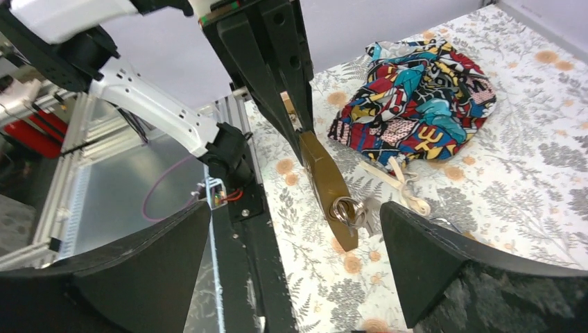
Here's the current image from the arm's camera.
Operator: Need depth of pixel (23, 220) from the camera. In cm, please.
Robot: The depth is 201.4cm.
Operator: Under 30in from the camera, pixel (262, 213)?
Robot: Yes
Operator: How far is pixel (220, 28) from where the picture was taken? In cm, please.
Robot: Depth: 19.4cm.
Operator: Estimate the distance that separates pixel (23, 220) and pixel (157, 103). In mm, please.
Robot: ~2290mm
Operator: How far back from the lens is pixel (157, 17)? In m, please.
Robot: It's about 0.648m away.
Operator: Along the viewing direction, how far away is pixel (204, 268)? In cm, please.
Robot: I'd estimate 56.5cm.
